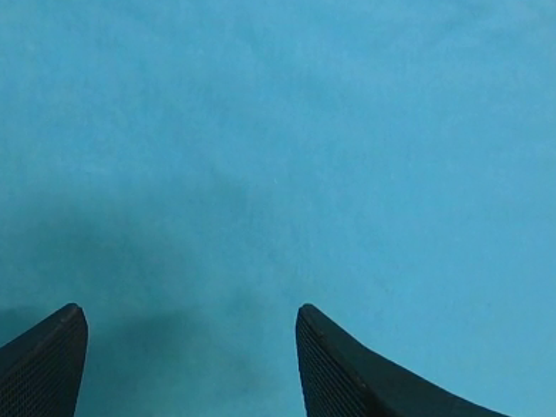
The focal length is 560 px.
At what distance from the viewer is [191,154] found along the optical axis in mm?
182

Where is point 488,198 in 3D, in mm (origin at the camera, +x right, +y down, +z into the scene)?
(87, -4, 244)

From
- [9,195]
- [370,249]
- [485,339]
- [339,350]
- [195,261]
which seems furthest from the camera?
[485,339]

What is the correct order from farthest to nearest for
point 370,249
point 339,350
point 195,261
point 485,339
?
point 485,339 > point 370,249 > point 195,261 > point 339,350

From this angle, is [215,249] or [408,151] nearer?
[215,249]

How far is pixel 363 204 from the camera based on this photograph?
0.213 metres

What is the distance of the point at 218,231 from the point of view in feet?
0.606

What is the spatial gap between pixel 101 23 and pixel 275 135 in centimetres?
6.8

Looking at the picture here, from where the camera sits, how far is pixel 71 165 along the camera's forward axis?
16.3cm

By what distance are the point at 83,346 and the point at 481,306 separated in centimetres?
16.8

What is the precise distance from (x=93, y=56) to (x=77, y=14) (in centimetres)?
1.3

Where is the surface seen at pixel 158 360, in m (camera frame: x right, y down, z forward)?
(-0.038, 0.048, 0.172)

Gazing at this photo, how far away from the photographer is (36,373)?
100mm

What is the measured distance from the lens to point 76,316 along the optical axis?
0.433ft

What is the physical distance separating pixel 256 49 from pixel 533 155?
0.137 meters

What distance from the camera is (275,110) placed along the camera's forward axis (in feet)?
0.649

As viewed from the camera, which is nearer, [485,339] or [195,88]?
[195,88]

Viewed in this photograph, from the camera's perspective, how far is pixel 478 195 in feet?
0.791

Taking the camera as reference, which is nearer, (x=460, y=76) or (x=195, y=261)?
(x=195, y=261)

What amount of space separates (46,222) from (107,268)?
0.023 metres

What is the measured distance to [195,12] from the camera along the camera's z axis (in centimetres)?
18.6

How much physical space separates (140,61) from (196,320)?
0.278 ft

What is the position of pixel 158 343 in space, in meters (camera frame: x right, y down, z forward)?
(-0.038, 0.043, 0.172)
